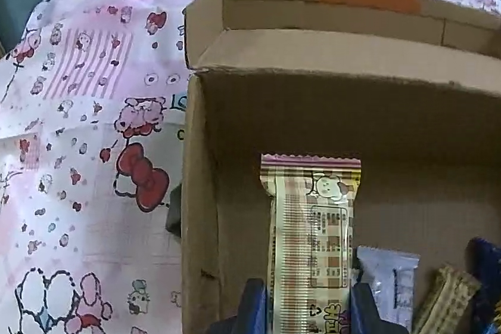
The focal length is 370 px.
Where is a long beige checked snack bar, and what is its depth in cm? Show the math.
Location: (311, 235)
Edge pixels: (267, 276), (352, 276)
Span in pixels = 352 − 267 = 85 px
Real span ≈ 2.8 cm
Distance from the camera = focal length × real span ÷ span in pixels = 370 × 2.8 ÷ 85 = 12.2 cm
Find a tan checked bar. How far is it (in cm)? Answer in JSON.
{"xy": [444, 306], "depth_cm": 22.9}
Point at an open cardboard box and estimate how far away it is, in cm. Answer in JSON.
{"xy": [423, 97], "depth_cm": 17.5}
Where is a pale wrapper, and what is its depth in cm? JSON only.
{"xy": [391, 277], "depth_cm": 23.0}
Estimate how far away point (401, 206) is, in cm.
25.5
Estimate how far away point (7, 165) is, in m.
0.259
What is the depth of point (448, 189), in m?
0.265
